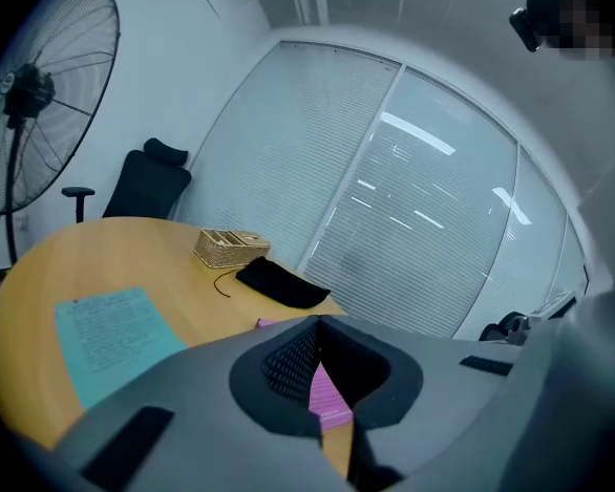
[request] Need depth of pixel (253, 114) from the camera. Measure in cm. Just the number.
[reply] 83.6
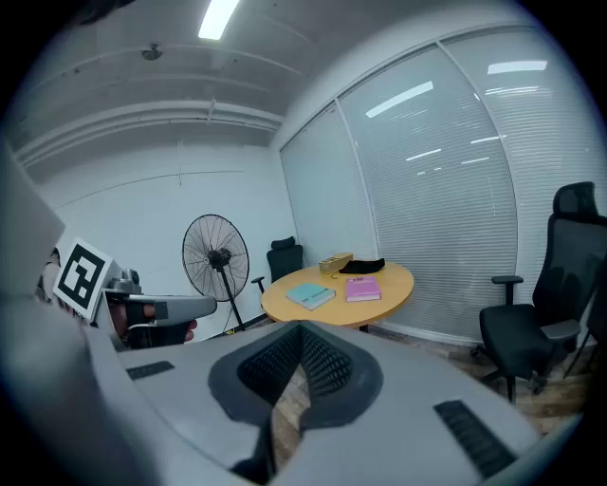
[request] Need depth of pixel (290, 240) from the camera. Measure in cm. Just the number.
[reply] 194.5
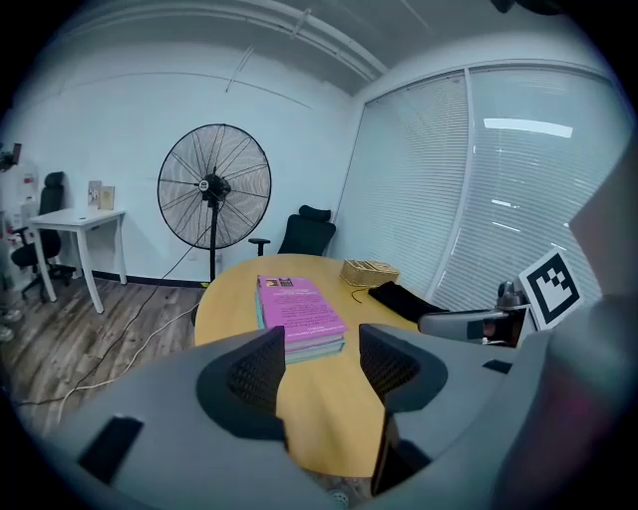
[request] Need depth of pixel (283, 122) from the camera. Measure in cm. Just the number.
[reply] 114.5
